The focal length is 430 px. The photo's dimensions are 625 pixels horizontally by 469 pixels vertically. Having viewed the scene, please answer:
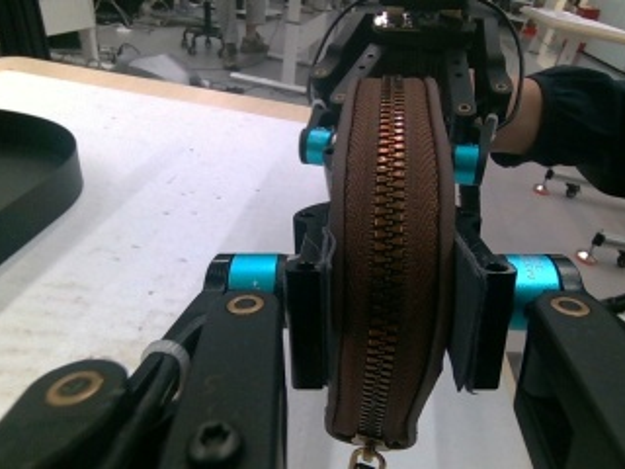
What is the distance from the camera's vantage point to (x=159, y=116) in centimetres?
45.1

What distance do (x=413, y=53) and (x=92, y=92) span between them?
0.41 meters

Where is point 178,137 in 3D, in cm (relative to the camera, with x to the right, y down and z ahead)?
(-12.7, -9.3, 41.7)

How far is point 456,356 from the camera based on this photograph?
86 mm

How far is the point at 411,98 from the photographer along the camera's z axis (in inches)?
3.96

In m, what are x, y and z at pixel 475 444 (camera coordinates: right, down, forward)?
(0.075, 0.097, 0.189)

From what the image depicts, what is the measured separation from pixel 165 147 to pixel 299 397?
28.0cm

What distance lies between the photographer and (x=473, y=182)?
16.6 centimetres

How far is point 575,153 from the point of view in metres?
0.28

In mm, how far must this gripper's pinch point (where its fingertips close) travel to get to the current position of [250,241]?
192

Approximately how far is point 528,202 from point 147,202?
189.2 cm

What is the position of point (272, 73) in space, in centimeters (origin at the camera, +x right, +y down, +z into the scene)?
(-26.8, -110.5, 293.1)

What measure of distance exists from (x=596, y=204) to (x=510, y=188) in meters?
0.43

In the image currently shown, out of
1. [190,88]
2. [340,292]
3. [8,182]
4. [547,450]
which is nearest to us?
[547,450]

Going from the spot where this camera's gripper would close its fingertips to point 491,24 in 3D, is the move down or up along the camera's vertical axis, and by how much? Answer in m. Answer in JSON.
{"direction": "up", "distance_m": 0.110}

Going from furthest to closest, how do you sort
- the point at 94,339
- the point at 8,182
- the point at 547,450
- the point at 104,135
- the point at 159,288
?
the point at 104,135 > the point at 8,182 > the point at 159,288 > the point at 94,339 > the point at 547,450

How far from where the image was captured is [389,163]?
0.09 m

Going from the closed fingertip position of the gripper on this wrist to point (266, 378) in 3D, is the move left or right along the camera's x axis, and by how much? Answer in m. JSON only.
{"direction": "left", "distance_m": 0.025}

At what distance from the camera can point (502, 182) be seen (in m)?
1.99

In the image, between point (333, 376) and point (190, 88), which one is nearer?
point (333, 376)

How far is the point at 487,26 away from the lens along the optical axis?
19.7cm

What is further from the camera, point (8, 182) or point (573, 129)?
point (8, 182)

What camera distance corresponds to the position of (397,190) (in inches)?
3.42

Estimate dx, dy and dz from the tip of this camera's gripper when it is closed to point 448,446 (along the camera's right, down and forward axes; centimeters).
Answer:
(4.3, 8.9, 7.4)

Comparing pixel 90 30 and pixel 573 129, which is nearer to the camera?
pixel 573 129

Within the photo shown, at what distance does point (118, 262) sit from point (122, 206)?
2.56 inches

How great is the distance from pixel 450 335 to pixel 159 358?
5.7 cm
